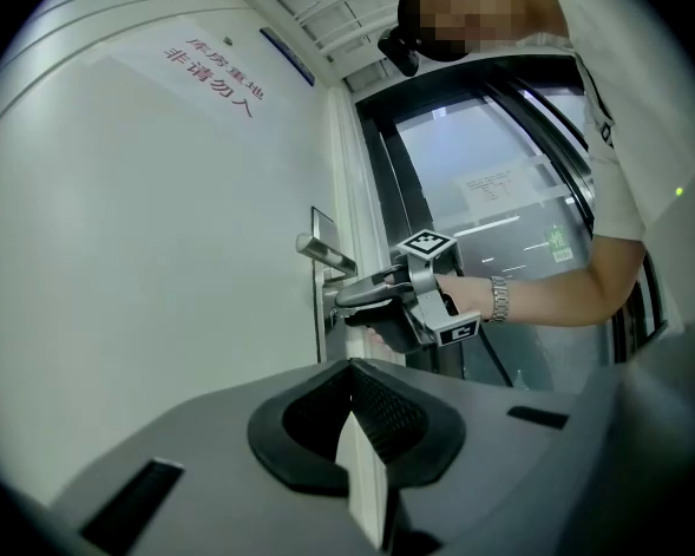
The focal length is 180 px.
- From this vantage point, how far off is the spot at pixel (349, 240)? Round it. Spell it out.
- thirty-seven centimetres
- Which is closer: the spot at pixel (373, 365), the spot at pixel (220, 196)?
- the spot at pixel (373, 365)
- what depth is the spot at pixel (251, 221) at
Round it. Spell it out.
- twenty centimetres
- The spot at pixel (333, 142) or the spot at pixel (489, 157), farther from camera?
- the spot at pixel (489, 157)
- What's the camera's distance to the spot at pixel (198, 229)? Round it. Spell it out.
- fourteen centimetres
